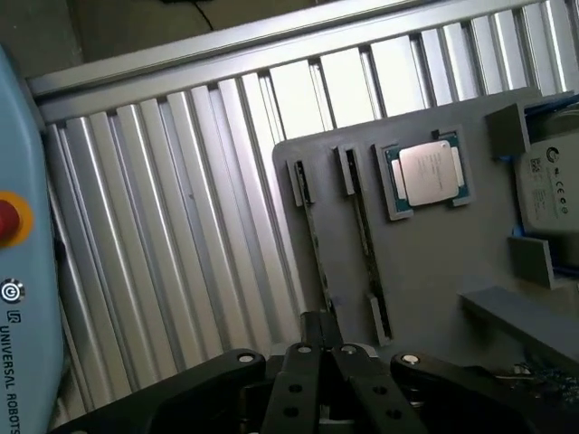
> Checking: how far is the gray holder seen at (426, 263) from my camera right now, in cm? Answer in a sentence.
The camera sees the gray holder seen at (426, 263) at a depth of 27 cm.
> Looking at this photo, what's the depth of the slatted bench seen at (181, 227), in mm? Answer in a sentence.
The camera is separated from the slatted bench seen at (181, 227) by 281 mm.
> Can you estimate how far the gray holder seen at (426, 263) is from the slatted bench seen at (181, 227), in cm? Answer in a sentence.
Going straight from the slatted bench seen at (181, 227) to the gray holder seen at (426, 263) covers 19 cm.
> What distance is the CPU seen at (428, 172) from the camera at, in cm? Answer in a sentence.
The distance between the lens and the CPU seen at (428, 172) is 25 cm.
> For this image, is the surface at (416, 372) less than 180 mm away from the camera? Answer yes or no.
yes
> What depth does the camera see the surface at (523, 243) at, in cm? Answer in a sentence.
Along the camera's viewing axis, the surface at (523, 243) is 25 cm out.
